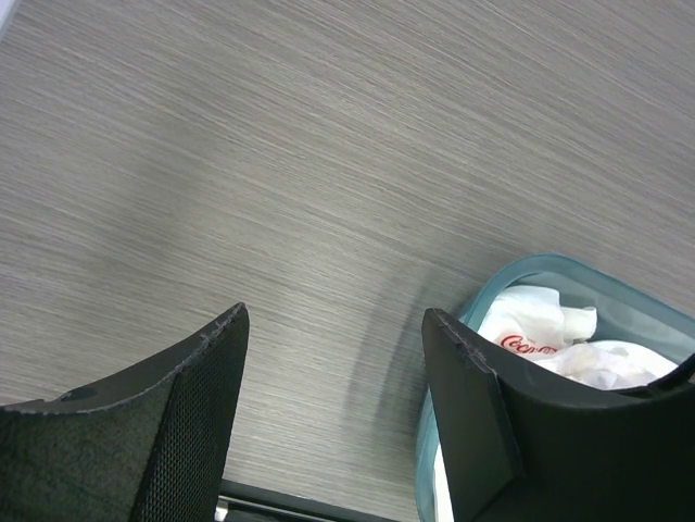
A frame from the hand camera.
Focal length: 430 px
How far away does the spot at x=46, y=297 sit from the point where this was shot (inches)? 12.1in
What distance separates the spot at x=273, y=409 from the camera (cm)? 34.6cm
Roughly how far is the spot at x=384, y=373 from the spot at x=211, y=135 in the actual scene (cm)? 24.7cm
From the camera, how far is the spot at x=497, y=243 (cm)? 40.8cm
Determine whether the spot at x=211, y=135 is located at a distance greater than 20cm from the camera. yep
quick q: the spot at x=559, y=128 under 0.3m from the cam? nope
